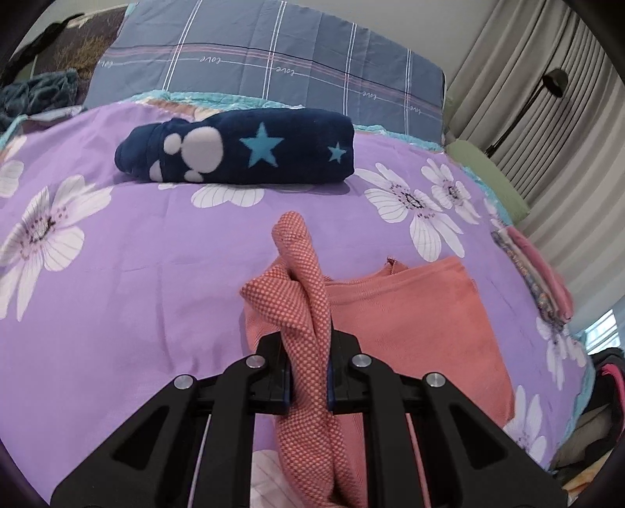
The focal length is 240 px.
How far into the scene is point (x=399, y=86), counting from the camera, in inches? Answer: About 32.3 inches
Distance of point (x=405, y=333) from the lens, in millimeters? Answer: About 227 millimeters
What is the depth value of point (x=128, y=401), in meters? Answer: About 0.112 meters
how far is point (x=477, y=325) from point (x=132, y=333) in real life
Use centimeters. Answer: About 38.4 centimeters
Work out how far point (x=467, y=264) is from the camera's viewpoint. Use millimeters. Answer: About 332 millimeters
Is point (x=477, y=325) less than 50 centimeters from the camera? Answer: Yes
